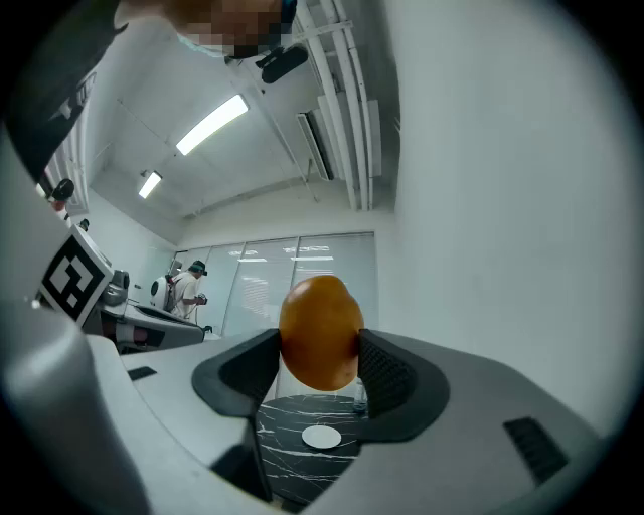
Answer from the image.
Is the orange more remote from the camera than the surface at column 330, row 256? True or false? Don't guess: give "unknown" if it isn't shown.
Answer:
False
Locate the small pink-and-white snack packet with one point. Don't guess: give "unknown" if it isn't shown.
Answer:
unknown
